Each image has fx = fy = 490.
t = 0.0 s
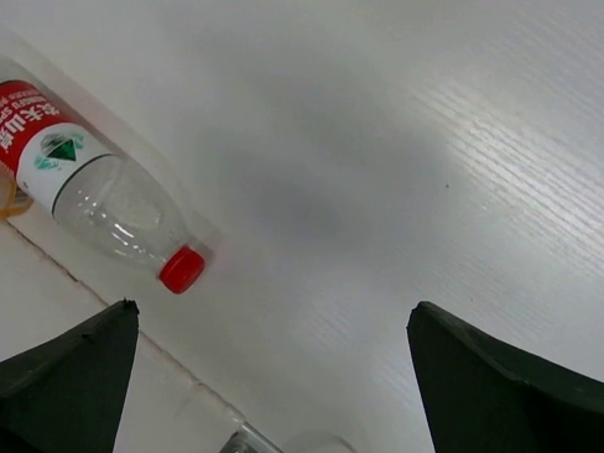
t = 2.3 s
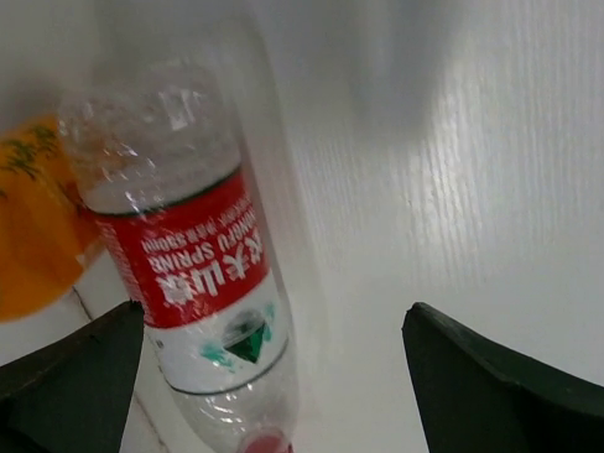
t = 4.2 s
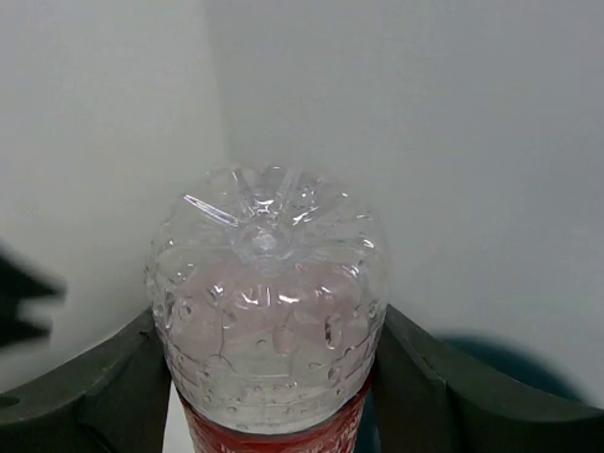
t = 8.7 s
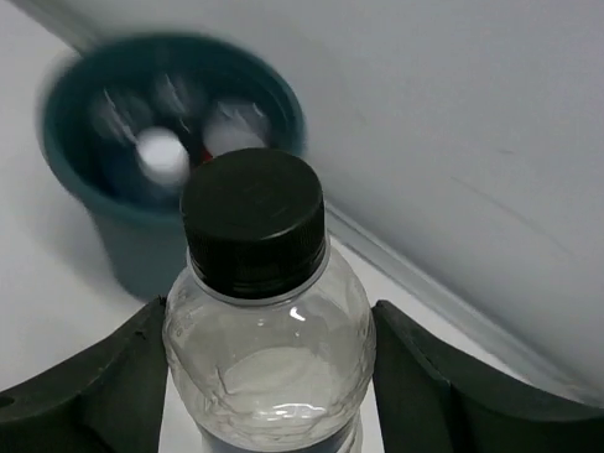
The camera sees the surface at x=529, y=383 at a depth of 0.64 metres.
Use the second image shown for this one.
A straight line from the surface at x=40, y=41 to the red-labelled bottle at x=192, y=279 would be 0.12 metres long.
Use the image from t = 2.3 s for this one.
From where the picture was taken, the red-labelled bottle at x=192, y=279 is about 0.18 metres away.
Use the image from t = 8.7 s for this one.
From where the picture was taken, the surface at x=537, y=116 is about 0.51 metres away.
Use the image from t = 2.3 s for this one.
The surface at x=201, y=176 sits 0.17 metres from the camera.
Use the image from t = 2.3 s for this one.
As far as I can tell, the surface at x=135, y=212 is 0.17 metres from the camera.
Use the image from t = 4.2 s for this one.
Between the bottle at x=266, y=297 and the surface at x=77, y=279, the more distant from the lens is the surface at x=77, y=279.
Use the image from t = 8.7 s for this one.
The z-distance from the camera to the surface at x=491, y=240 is 0.64 metres.
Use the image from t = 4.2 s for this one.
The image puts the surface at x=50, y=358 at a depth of 0.89 metres.
